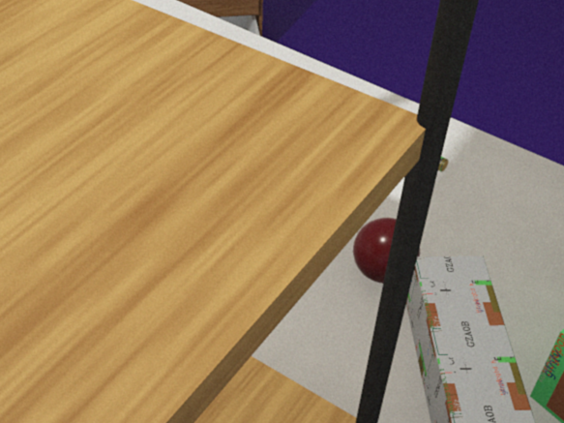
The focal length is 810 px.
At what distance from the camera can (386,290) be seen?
1.171 ft

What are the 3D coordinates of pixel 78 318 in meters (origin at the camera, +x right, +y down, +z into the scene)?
(-0.057, 0.030, 0.225)

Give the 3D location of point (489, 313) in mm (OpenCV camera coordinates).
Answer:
(119, 58, 468)

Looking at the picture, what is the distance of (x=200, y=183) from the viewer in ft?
0.875

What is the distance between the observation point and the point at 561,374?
1.460 feet

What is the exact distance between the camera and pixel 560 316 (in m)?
0.520

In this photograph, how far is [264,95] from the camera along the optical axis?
303 millimetres

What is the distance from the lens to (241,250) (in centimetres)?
24.6

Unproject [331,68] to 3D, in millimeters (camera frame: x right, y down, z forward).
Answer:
(42, -124, 706)

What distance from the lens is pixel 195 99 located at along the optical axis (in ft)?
0.982

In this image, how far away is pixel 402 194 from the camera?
319 mm

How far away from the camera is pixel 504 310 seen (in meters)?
0.521
